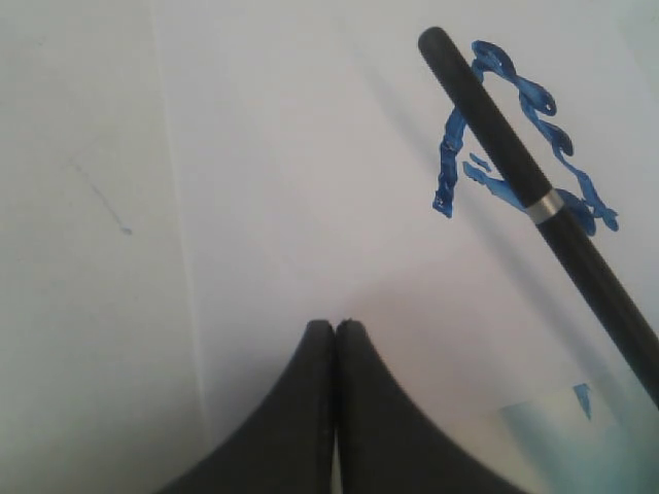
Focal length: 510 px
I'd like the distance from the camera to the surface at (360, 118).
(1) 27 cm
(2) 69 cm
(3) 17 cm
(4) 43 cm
(3) 17 cm
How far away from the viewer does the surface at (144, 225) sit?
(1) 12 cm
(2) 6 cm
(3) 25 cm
(1) 12 cm
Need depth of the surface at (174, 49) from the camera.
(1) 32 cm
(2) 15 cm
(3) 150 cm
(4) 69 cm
(2) 15 cm
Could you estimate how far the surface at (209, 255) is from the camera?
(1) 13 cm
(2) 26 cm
(1) 13 cm
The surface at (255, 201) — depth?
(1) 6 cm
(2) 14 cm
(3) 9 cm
(2) 14 cm
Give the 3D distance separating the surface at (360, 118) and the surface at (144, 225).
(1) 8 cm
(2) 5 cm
(1) 8 cm
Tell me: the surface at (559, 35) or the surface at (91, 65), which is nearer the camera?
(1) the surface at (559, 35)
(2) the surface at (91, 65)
(2) the surface at (91, 65)
